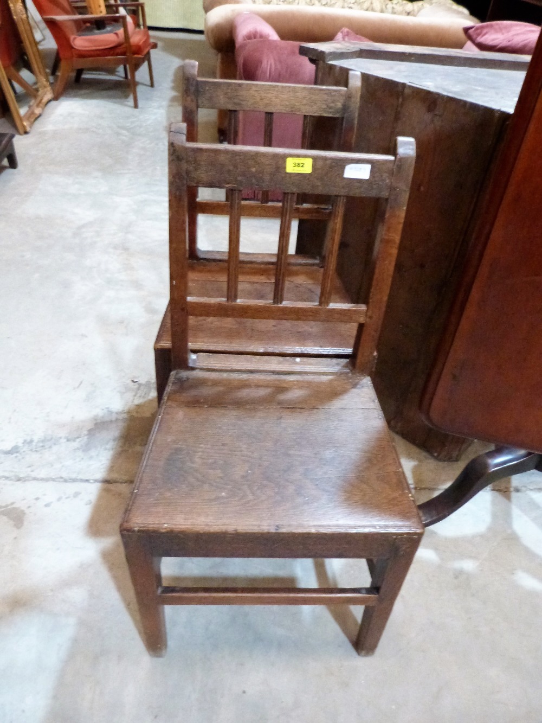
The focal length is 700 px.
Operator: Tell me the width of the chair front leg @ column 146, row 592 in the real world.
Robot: roughly 0.04 m
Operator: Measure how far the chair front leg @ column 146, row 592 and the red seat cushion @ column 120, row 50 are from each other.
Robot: roughly 4.18 m
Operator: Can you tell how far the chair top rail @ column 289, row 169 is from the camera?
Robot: roughly 1.15 m
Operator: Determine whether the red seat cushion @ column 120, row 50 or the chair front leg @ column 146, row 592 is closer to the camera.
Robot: the chair front leg
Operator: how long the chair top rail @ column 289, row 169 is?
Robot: roughly 0.34 m
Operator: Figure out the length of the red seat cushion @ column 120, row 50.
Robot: roughly 0.52 m
